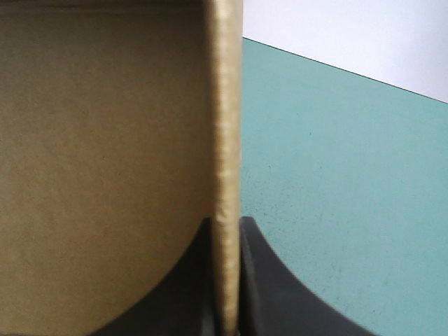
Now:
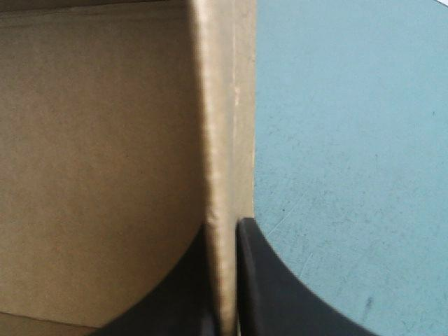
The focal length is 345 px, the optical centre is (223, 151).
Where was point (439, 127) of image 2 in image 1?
[314, 141]
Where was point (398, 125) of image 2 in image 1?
[283, 143]
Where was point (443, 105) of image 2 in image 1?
[315, 126]
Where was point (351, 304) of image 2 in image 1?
hidden
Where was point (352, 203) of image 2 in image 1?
[252, 201]
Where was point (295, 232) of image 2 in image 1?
hidden
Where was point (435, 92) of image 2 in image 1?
[308, 117]
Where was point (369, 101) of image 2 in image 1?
[260, 128]
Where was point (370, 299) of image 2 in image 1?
hidden
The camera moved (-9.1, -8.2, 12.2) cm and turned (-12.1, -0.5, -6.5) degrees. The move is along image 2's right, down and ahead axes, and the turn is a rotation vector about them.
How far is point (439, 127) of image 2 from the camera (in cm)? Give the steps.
Match in image 1: (314, 141)
Lens distortion: small
With the camera's turn undone = (314, 141) rotated by (12.1, 0.5, 6.5) degrees = (324, 78)
Parallax in x = 324 - 439 = -115 px
Pixels from centre = 324 - 223 = 101 px
Depth = (focal length · move right - pixels from centre · move ahead) / parallax = (345 · (-9.1) - 101 · 12.2) / (-115) = (-3139.5 - 1232.2) / (-115) = -4371.7 / (-115) = 38.0 cm
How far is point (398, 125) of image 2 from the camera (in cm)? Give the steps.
Match in image 1: (283, 143)
Lens distortion: small
With the camera's turn undone = (283, 143) rotated by (12.1, 0.5, 6.5) degrees = (292, 76)
Parallax in x = 292 - 398 = -106 px
Pixels from centre = 292 - 223 = 69 px
Depth = (focal length · move right - pixels from centre · move ahead) / parallax = (345 · (-9.1) - 69 · 12.2) / (-106) = (-3139.5 - 841.8) / (-106) = -3981.3 / (-106) = 37.6 cm
